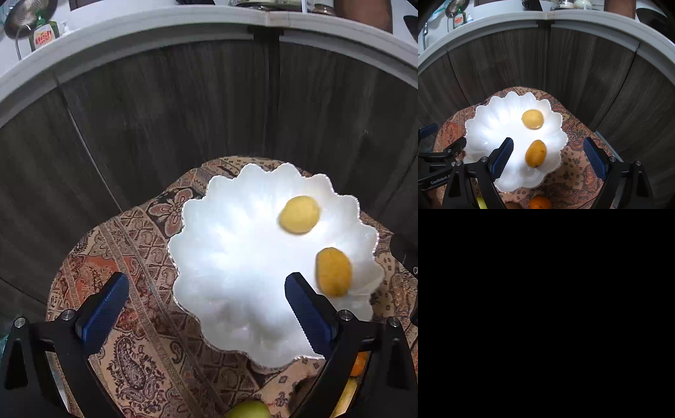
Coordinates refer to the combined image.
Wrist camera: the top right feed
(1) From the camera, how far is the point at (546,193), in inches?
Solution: 6.6 in.
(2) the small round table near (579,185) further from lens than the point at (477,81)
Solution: No.
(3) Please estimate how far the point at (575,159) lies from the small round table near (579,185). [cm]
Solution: 7.7 cm.
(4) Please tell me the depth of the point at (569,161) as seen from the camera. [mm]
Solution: 226 mm.
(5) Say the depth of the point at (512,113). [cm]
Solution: 31.6 cm.
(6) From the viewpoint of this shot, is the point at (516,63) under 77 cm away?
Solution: Yes.
